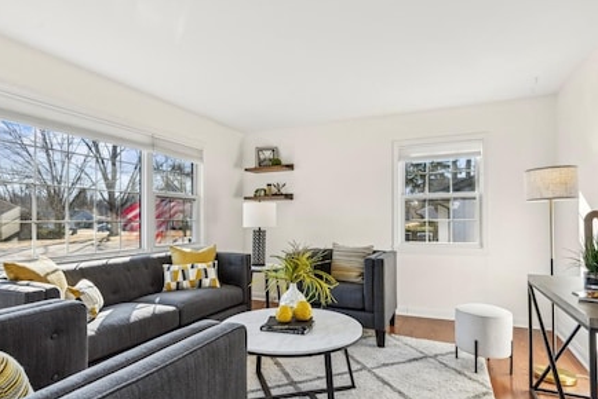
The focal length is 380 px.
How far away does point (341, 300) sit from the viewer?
3352 millimetres

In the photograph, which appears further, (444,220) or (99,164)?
(444,220)

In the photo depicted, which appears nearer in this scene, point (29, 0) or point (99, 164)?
point (29, 0)

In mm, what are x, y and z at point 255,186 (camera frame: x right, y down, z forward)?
(-608, -169, 5276)

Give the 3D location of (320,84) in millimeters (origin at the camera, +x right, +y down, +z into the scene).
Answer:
(193, -1039, 3518)

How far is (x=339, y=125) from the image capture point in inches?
187

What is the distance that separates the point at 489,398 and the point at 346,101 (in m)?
2.91

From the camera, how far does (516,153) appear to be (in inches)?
154

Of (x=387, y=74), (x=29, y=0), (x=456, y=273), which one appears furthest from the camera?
(x=456, y=273)

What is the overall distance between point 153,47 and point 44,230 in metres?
1.70

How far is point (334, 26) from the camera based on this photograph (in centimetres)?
250

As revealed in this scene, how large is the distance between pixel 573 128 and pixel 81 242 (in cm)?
433

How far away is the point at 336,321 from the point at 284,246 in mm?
2553

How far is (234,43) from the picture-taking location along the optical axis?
2.71 m

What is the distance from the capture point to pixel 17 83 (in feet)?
8.73

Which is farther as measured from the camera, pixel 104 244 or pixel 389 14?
pixel 104 244

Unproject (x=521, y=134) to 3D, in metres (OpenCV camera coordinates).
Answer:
(2.26, -0.65, 3.90)

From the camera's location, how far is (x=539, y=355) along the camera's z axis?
9.82 feet

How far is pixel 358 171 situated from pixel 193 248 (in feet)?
7.21

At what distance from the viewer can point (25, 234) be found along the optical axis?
2.87 metres

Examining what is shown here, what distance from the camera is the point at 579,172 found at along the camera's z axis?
302cm

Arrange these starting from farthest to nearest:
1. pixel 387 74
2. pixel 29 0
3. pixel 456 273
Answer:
pixel 456 273, pixel 387 74, pixel 29 0

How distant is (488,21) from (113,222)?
3448 mm
